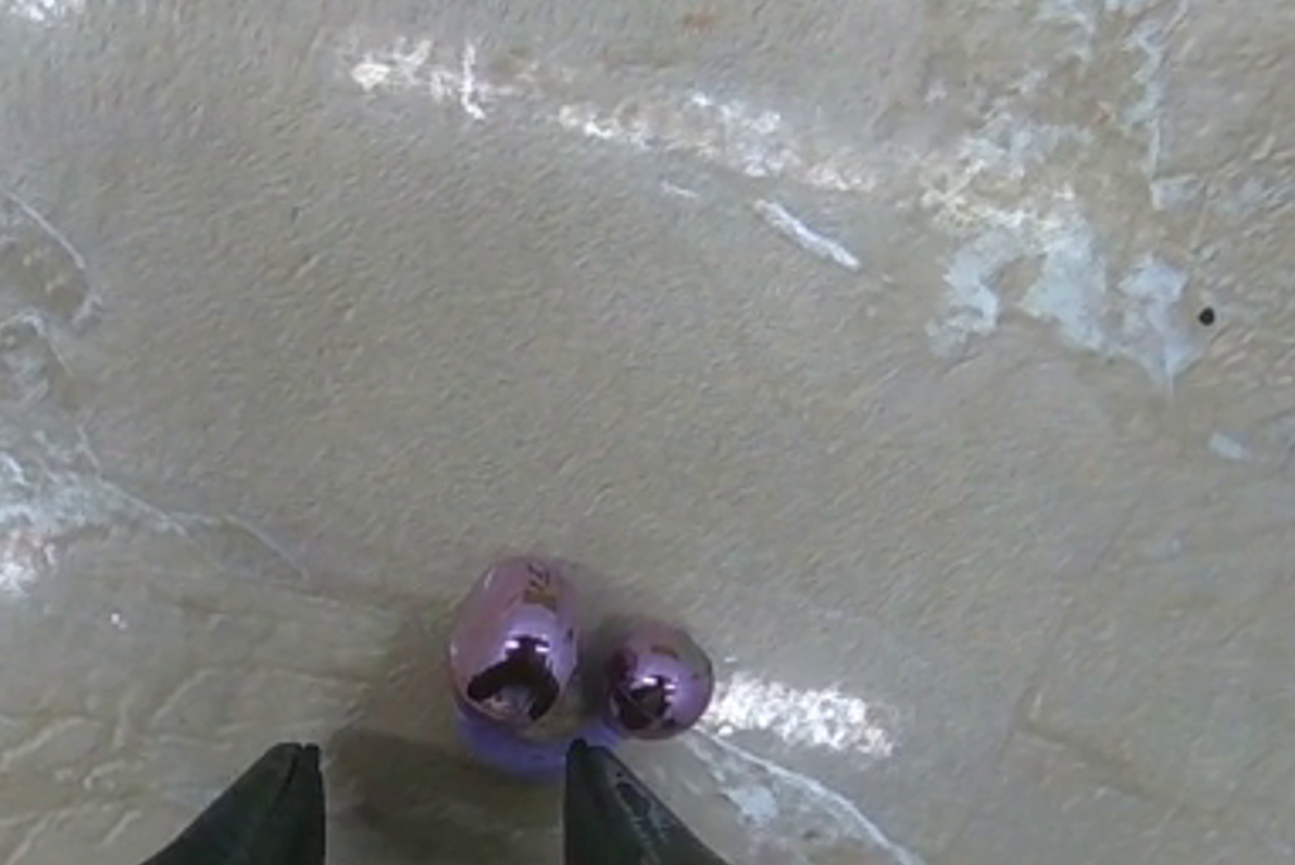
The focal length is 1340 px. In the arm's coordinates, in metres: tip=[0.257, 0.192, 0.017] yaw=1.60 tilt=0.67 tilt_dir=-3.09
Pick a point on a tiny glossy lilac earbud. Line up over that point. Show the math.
Tiny glossy lilac earbud: pixel (655, 676)
Spot straight below the gripper: (443, 750)
Error right in the image ≈ 0.023 m
Error up in the image ≈ 0.011 m
Image right, in the arm's axes = (cos(yaw), sin(yaw)) = (cos(1.60), sin(1.60)) = (-0.029, 1.000)
Image up, in the arm's axes = (-sin(yaw), cos(yaw)) = (-1.000, -0.029)
Move = error right * image right + error up * image up = 0.023 * (-0.029, 1.000) + 0.011 * (-1.000, -0.029) = (-0.012, 0.023) m
New position = tip + move = (0.257, 0.192) + (-0.012, 0.023) = (0.245, 0.215) m
Distance to move = sqrt((-0.012)^2 + 0.023^2) = 0.026 m
Lined up to begin with (within 0.02 m)? 0.026 >= 0.02, so no
